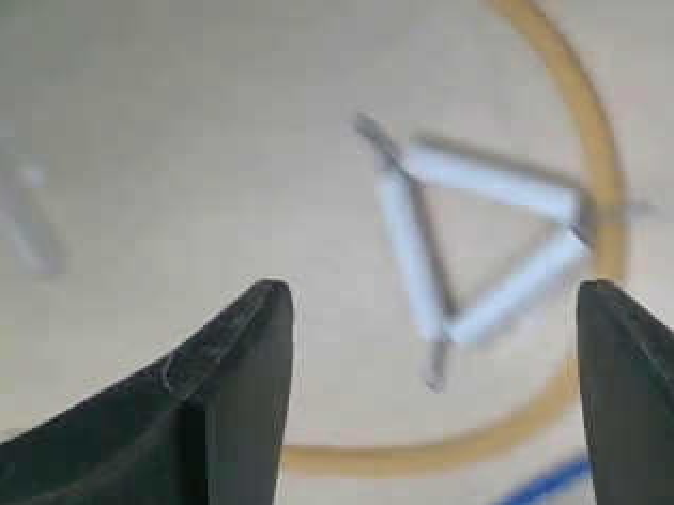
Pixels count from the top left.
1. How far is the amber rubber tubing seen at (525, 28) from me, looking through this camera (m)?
Close to 0.267 m.
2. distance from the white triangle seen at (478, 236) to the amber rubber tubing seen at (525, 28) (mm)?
Somewhere around 66 mm.
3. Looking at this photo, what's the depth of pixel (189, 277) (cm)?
Around 33.7 cm.
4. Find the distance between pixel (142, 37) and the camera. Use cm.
It's about 31.9 cm away.
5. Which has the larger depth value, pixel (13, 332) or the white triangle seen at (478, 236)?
I'd go with pixel (13, 332).
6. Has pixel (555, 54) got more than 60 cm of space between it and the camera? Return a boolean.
false
